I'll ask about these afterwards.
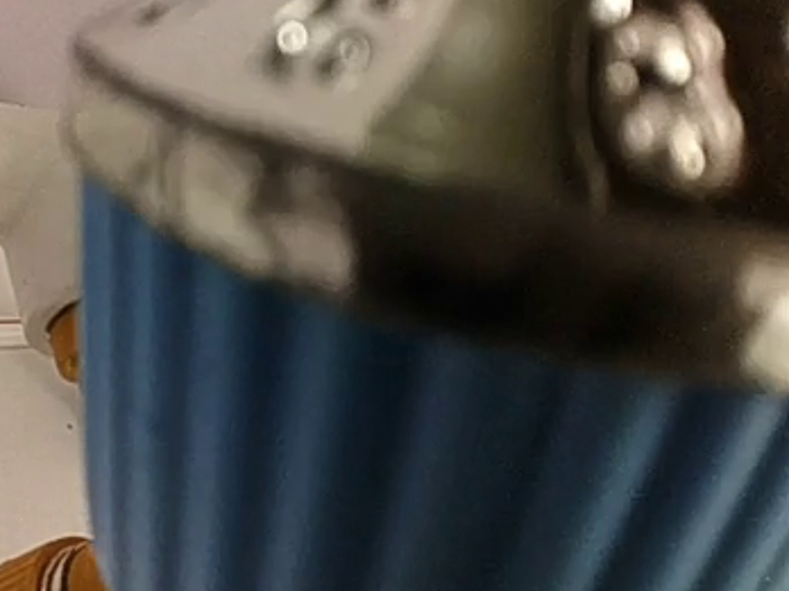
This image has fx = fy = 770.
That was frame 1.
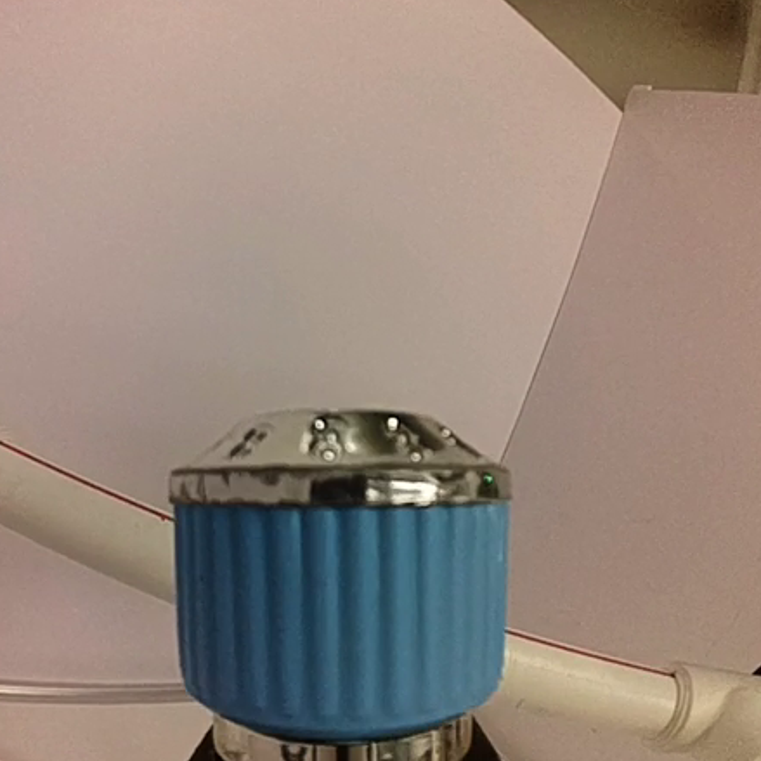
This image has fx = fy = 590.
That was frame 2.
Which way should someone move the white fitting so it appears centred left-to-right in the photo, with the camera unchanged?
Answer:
Left.
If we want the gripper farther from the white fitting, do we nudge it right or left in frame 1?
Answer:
Right.
